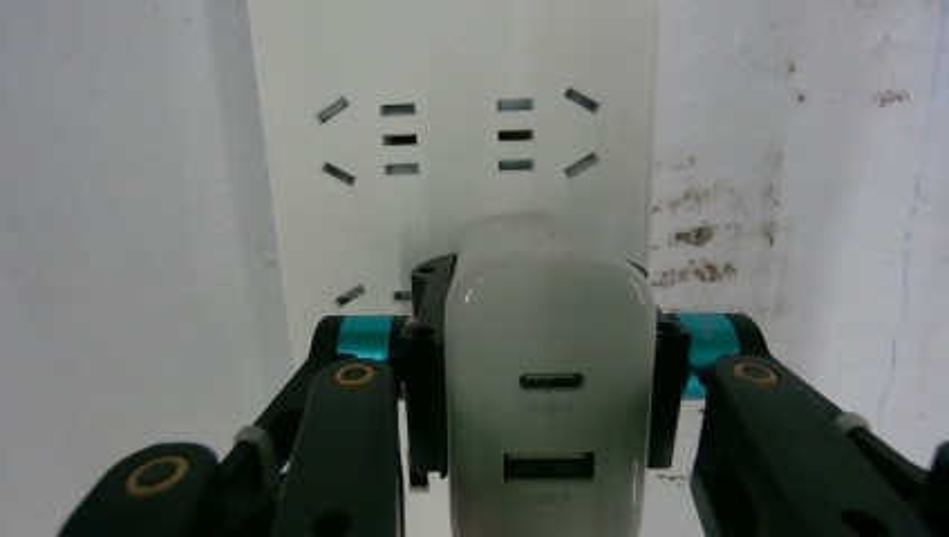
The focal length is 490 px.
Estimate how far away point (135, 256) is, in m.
0.144
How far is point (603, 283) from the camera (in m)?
0.070
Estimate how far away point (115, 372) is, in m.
0.154
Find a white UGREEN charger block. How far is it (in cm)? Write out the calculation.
Pixel: (549, 307)
Edge pixels: (446, 377), (650, 377)
Span in pixels = 650 - 446 = 204 px
Actual span ≈ 3.1 cm
Depth = focal length · actual span / span in pixels = 490 · 3.1 / 204 = 7.4 cm
